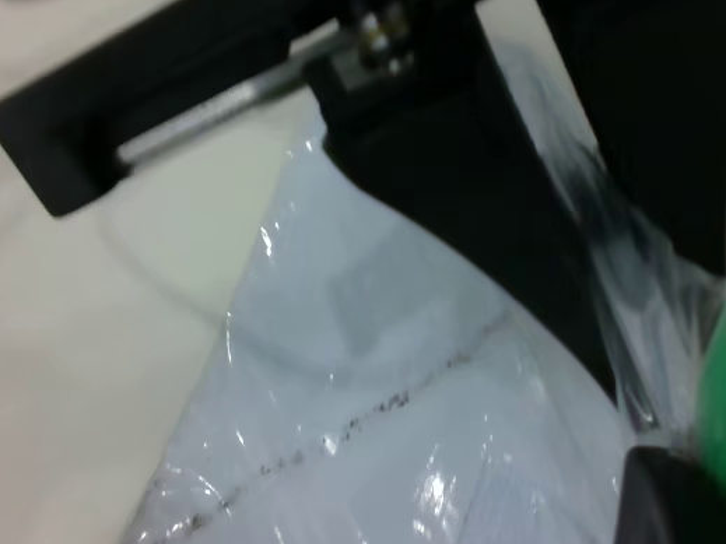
Query: Estimate the true distance between point (x=546, y=381) and point (x=442, y=284).
Result: The 3D distance between point (x=546, y=381) and point (x=442, y=284) comes to 46 millimetres.
Query: Please determine how far apart point (x=523, y=534) and point (x=316, y=308) are.
Result: Going straight from point (x=523, y=534) to point (x=316, y=308) covers 100 millimetres.
Query: Who's farther from the camera here, point (x=51, y=362) or point (x=546, y=381)?
Result: Of point (x=51, y=362) and point (x=546, y=381), the one sitting further away is point (x=51, y=362).
Query: Give the depth of point (x=442, y=326) relative to the camera.
Result: Along the camera's viewing axis, point (x=442, y=326) is 276 millimetres out.
